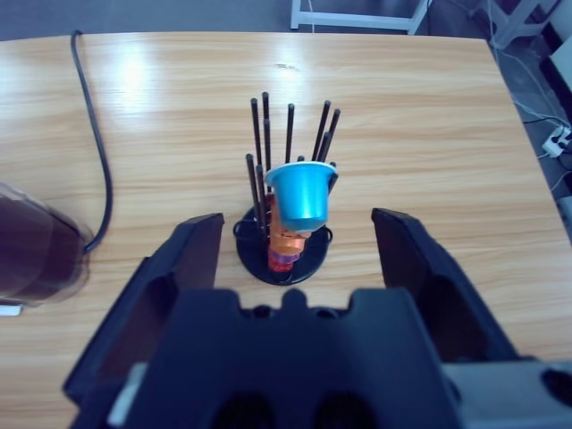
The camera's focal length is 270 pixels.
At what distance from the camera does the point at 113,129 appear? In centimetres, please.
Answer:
35.4
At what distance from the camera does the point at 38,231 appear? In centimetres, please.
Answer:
22.6
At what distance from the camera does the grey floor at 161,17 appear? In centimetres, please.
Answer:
145.8
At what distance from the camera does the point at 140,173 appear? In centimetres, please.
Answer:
33.7
